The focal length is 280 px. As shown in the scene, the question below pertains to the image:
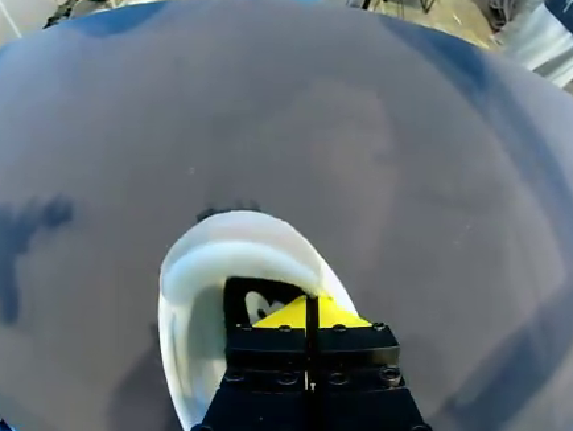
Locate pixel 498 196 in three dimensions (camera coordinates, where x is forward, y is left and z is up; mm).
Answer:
(218, -208, 14)

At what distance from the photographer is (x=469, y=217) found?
20.9cm

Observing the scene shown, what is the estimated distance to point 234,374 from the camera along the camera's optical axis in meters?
0.07

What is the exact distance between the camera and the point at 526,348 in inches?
7.00

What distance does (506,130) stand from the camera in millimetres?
242

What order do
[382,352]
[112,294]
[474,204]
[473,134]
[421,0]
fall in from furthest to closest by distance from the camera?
[421,0], [473,134], [474,204], [112,294], [382,352]

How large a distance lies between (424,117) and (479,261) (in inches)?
5.74

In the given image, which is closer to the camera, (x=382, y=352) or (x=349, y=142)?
(x=382, y=352)

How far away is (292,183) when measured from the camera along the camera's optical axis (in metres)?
0.21

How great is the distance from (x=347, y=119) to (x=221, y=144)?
0.11 meters

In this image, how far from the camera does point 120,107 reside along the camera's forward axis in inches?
8.45

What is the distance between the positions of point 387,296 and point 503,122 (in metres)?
0.26

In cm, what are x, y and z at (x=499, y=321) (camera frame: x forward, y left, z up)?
(18.5, -18.8, -10.3)

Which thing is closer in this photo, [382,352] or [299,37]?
[382,352]

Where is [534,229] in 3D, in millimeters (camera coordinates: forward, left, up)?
(212, -262, -23)

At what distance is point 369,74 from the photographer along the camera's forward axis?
0.24 meters

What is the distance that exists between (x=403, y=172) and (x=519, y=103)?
0.826 ft

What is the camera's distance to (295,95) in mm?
228

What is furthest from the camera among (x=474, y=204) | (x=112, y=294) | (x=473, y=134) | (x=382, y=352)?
(x=473, y=134)

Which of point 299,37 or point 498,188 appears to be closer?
point 498,188

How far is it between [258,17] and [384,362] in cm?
32.7

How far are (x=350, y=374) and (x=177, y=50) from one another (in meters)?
0.30

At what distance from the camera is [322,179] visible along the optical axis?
20.9cm
